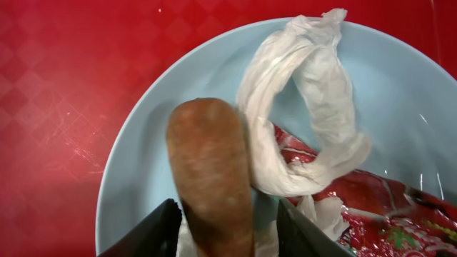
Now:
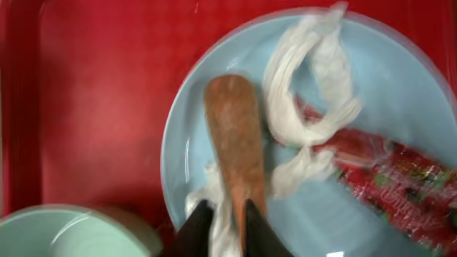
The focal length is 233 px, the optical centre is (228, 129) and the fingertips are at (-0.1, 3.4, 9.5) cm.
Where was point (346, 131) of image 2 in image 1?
[350, 173]
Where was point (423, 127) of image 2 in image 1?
[456, 170]
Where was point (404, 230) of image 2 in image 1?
out of view
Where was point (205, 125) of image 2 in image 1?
[170, 173]
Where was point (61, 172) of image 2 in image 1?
out of view
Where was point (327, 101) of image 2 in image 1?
[322, 134]
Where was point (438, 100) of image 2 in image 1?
out of view
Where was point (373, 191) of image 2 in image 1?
[390, 252]
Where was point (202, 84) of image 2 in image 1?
[165, 111]
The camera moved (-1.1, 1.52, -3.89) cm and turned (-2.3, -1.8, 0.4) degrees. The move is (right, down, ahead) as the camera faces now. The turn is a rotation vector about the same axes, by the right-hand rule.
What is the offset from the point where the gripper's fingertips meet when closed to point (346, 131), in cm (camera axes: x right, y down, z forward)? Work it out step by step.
Same point in image 1: (350, 173)
Lens distortion: small
Without the rotation = (350, 173) rotated by (2.3, 1.8, -0.4) degrees = (359, 163)
Disparity in y = 163 - 131 = 32 px
Pixels from centre = 163 - 129 = 34 px
Depth = (focal length * move down - pixels from centre * move ahead) / disparity = (233 * 1.52 - 34 * (-3.89)) / 32 = (354.16 - (-132.26)) / 32 = 486.42 / 32 = 15.2 cm
Right of the camera = (x - centre x) * depth / focal length = (346 - 228) * 15.2 / 233 = 7.7 cm
Down from the camera = (y - centre y) * depth / focal length = (131 - 129) * 15.2 / 233 = 0.1 cm
Offset = (right, down, depth) - fingertips = (7.7, 0.1, 15.2) - (-0.1, 3.4, 9.5) = (7.8, -3.3, 5.7) cm
Between the fingers? no
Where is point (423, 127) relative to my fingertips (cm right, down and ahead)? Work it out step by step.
Same point in image 1: (456, 170)
Lens distortion: small
Without the rotation = (456, 170) rotated by (2.3, 1.8, -0.4) degrees = (470, 160)
Disparity in x = 470 - 423 = 47 px
Pixels from centre = 470 - 228 = 242 px
Depth = (focal length * move right - pixels from centre * move ahead) / disparity = (233 * (-1.1) - 242 * (-3.89)) / 47 = (-256.3 - (-941.38)) / 47 = 685.08 / 47 = 14.6 cm
Right of the camera: about 12.4 cm
Down from the camera: about -0.1 cm
Offset = (right, down, depth) - fingertips = (12.4, -0.1, 14.6) - (-0.1, 3.4, 9.5) = (12.5, -3.5, 5.1) cm
Between the fingers? no
